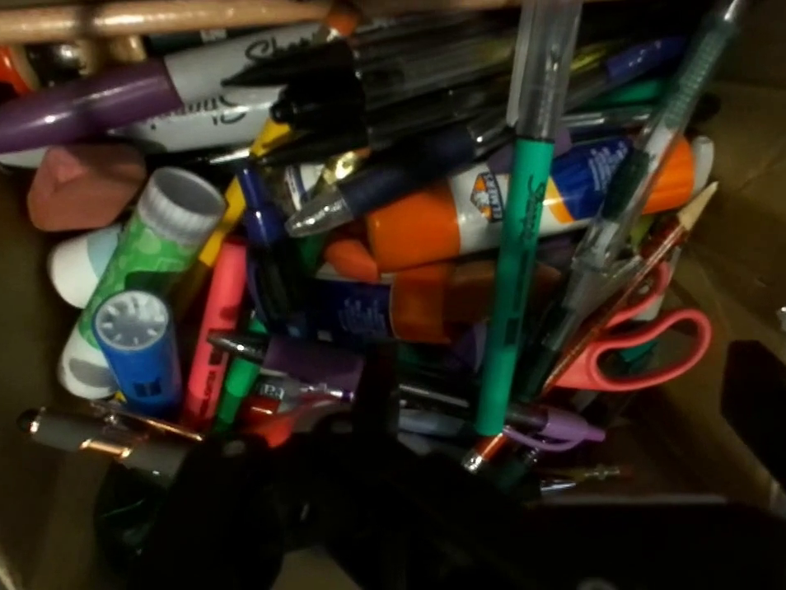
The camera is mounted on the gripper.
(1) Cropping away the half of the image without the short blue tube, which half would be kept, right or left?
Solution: Left
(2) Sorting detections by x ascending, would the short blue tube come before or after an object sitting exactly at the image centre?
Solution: Before
